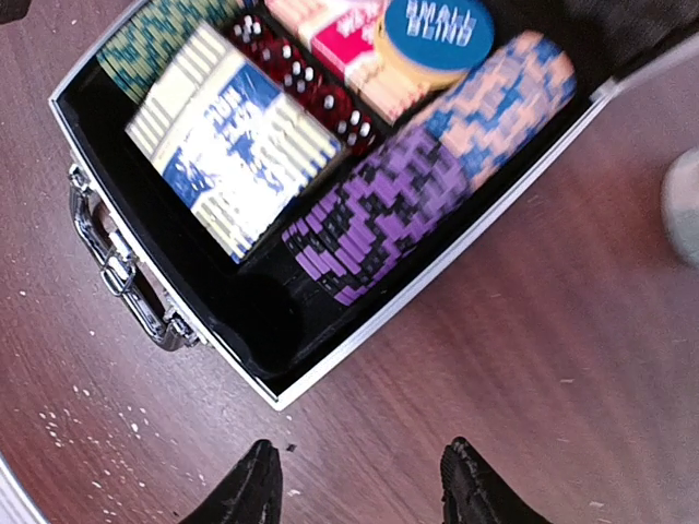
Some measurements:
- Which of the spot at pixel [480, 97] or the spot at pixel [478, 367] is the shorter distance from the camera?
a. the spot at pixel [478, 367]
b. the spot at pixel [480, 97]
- b
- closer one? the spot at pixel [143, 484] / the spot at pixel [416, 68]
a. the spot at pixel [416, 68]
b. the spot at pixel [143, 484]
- a
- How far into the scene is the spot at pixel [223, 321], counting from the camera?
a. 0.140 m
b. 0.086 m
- a
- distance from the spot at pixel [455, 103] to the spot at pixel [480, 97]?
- 0.010 m
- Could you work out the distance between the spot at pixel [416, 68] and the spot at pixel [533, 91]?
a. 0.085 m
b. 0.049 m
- b
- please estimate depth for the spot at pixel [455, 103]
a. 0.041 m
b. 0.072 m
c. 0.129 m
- c
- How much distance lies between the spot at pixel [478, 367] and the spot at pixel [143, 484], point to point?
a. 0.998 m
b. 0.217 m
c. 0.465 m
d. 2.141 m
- b
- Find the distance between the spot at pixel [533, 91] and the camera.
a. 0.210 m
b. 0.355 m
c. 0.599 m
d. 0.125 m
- d
